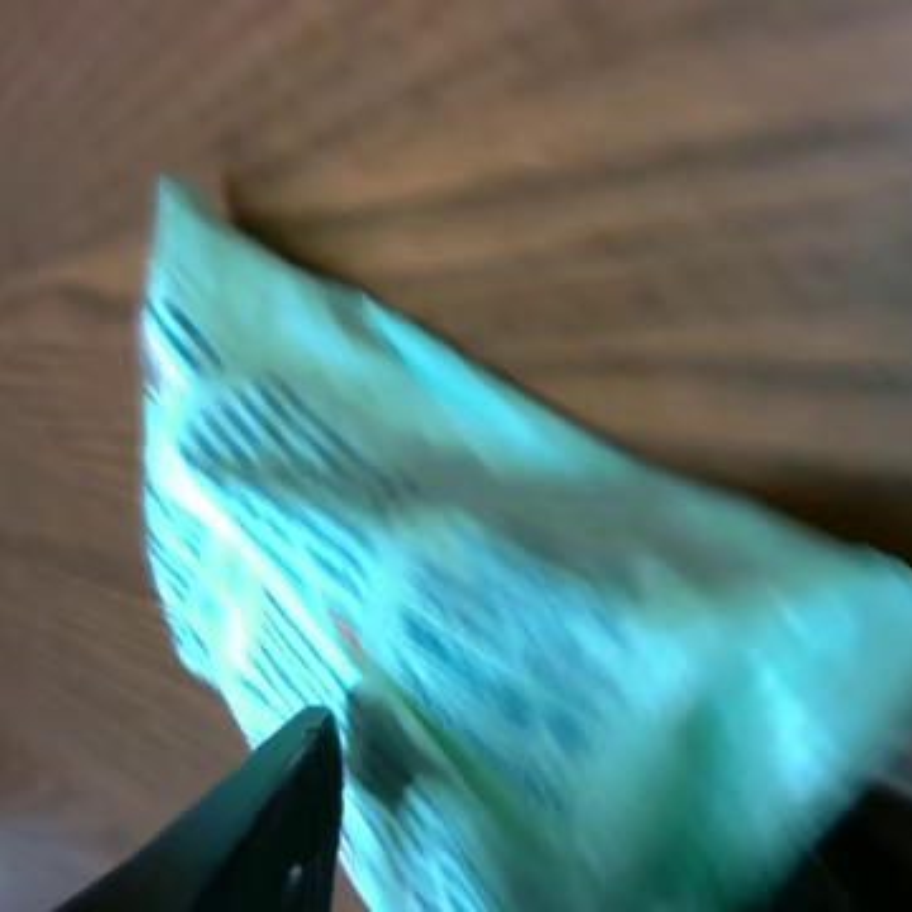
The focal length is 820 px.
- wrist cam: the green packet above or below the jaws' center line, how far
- up 0.8 in
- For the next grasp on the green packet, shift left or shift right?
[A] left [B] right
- [B]
